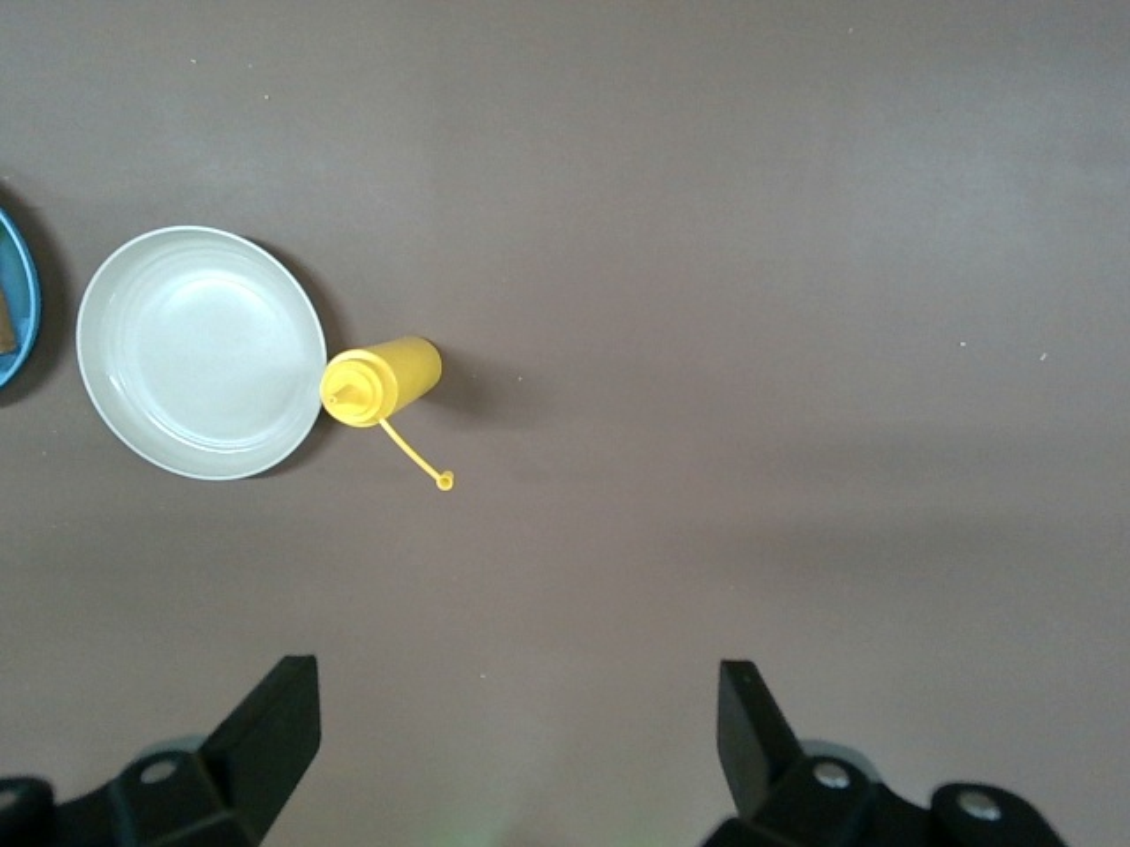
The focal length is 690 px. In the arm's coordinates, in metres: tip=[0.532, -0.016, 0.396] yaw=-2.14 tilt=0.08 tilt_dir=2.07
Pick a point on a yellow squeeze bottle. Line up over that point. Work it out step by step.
Yellow squeeze bottle: at (371, 383)
Going straight down, the gripper lands at: (568, 411)
Offset right in the picture ≈ -0.112 m
Offset up in the picture ≈ 0.041 m
Picture right, in the arm's axes = (cos(yaw), sin(yaw)) = (cos(-2.14), sin(-2.14)) = (-0.539, -0.842)
Picture up, in the arm's axes = (-sin(yaw), cos(yaw)) = (0.842, -0.539)
Move = offset right × picture right + offset up × picture up = -0.112 × (-0.539, -0.842) + 0.041 × (0.842, -0.539) = (0.095, 0.072) m
New position = tip + move = (0.532, -0.016) + (0.095, 0.072) = (0.627, 0.056) m
Length of the move = √(0.095² + 0.072²) = 0.119 m
Already lined up (within 0.02 m)? 0.119 ≥ 0.02, so no
